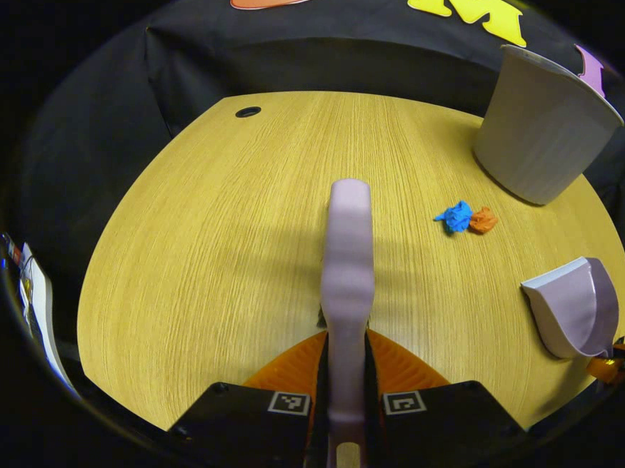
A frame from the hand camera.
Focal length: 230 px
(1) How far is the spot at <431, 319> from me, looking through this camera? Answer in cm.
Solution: 14.8
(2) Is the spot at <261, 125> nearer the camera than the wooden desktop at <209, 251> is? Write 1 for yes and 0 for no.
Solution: 0
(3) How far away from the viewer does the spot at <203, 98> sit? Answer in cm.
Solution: 39.5
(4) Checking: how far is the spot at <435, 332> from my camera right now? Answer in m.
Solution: 0.142
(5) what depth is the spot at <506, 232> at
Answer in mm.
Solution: 185
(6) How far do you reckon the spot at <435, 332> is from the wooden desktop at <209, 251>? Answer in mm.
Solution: 206
